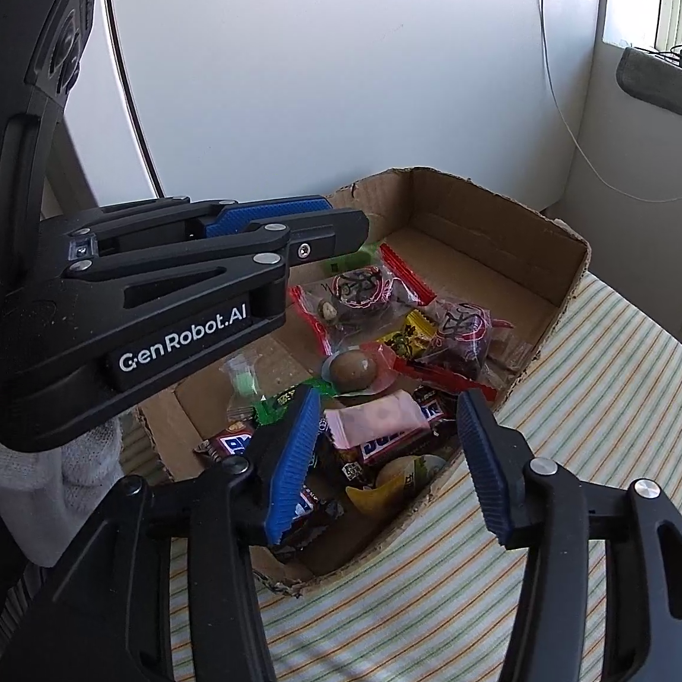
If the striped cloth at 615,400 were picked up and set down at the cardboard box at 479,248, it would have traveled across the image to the left.
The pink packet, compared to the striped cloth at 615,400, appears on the left side in the image.
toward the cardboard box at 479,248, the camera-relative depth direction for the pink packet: farther
